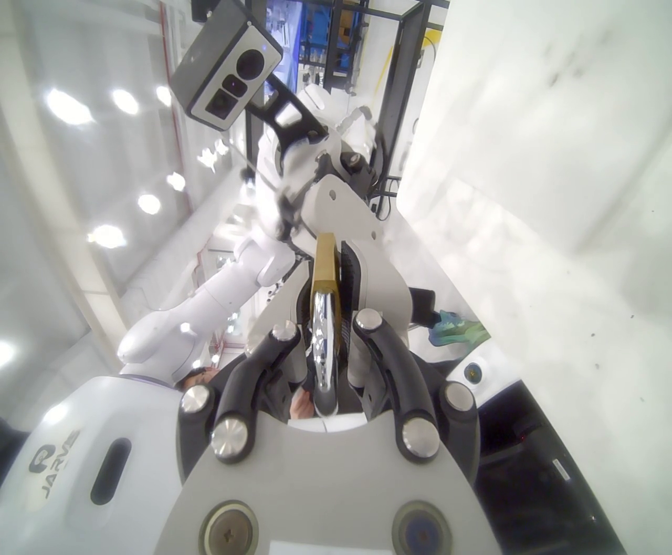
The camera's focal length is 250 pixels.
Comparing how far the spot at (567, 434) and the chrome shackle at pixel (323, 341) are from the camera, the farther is the spot at (567, 434).
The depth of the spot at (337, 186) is fifteen centimetres.
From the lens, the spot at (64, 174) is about three hundred seven centimetres away.
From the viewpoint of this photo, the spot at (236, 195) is five hundred ninety-eight centimetres away.
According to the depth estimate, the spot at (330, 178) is fifteen centimetres from the camera.
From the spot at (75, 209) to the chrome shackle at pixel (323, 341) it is four hundred fifty-six centimetres.
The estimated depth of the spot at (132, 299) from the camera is four hundred twenty-seven centimetres.
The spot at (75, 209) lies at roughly three hundred eleven centimetres from the camera.
